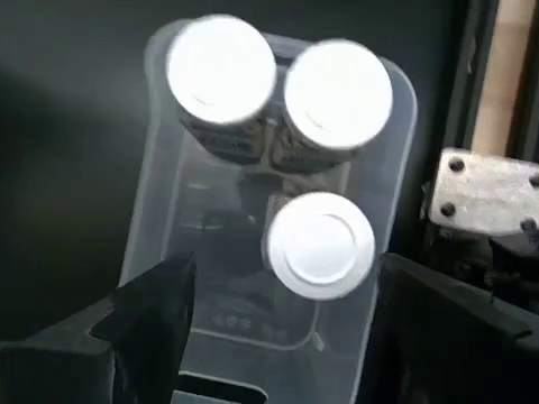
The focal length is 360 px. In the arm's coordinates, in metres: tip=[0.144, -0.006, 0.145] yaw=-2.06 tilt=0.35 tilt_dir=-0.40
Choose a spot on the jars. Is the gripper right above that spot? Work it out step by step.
Jars: at (321, 244)
Where the gripper would land: (285, 248)
Offset right in the picture ≈ 0.015 m
Offset up in the picture ≈ 0.001 m
Picture right, in the arm's axes = (cos(yaw), sin(yaw)) = (cos(-2.06), sin(-2.06)) = (-0.470, -0.883)
Picture up, in the arm's axes = (-sin(yaw), cos(yaw)) = (0.883, -0.470)
Move = offset right × picture right + offset up × picture up = 0.015 × (-0.470, -0.883) + 0.001 × (0.883, -0.470) = (-0.006, -0.014) m
Goal = tip + move = (0.144, -0.006) + (-0.006, -0.014) = (0.138, -0.020) m
Length of the move = √((-0.006)² + (-0.014)²) = 0.015 m
Lined up (within 0.02 m)? 0.015 < 0.02, so yes
